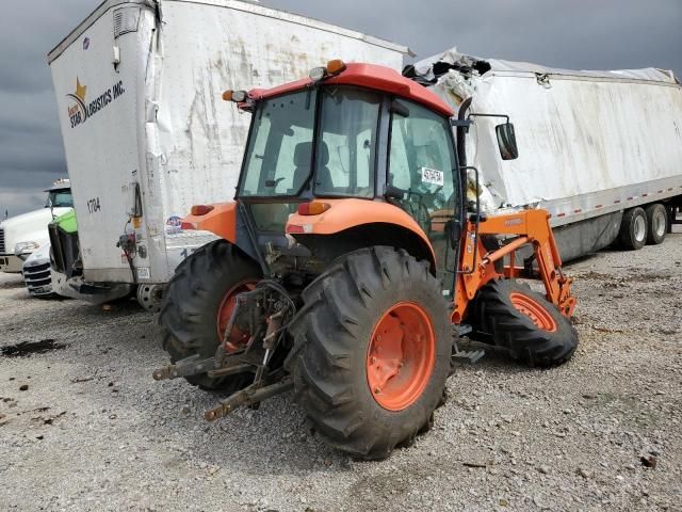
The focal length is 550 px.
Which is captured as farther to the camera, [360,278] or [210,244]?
[210,244]

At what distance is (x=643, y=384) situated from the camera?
4.24 metres

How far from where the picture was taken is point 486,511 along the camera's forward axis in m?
2.79

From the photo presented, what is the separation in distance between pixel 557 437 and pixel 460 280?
4.97 ft

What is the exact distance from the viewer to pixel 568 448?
3359 mm

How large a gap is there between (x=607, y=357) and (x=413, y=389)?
238cm

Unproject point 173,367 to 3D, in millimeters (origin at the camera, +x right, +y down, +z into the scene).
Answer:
(-1114, 739, 3682)

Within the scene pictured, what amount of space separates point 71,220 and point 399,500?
300 inches

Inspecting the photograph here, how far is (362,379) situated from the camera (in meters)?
3.12

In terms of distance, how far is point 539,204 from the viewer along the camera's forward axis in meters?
8.73

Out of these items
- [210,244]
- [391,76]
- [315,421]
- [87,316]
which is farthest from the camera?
[87,316]

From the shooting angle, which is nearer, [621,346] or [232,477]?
[232,477]

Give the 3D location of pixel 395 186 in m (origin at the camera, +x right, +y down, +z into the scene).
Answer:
(0.38, -0.49, 3.88)

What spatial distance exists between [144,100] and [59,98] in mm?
2220

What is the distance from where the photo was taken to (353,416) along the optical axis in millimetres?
3061

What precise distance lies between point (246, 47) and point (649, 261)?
26.7 ft

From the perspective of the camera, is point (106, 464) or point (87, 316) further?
point (87, 316)

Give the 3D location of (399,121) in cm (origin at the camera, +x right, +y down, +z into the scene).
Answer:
(41, -95, 389)

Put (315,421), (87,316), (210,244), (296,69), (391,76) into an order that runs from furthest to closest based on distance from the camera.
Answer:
(87,316) → (296,69) → (210,244) → (391,76) → (315,421)

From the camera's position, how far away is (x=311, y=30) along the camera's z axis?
21.6 feet

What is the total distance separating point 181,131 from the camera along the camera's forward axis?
5.66 metres

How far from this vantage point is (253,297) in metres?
3.66

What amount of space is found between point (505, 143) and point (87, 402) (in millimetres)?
4115
